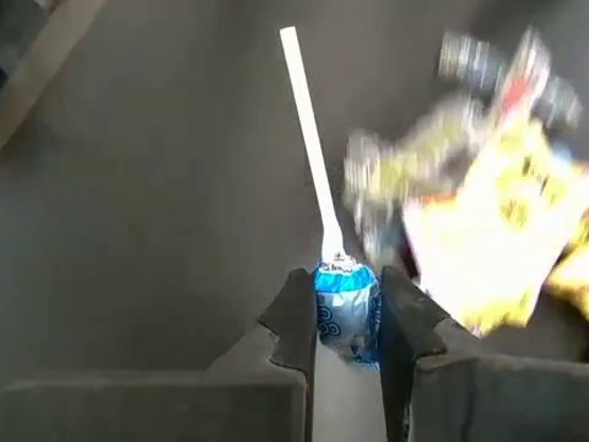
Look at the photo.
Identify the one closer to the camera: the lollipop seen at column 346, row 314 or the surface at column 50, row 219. lollipop seen at column 346, row 314
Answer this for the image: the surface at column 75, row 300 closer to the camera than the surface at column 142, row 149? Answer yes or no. Yes
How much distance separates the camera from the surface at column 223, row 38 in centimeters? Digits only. 24.0
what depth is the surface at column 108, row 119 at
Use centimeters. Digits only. 21.0
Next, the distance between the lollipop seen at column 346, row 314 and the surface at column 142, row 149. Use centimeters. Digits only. 16.1
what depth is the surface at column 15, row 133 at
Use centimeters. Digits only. 19.8
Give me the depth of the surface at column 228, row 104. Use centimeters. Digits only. 22.7
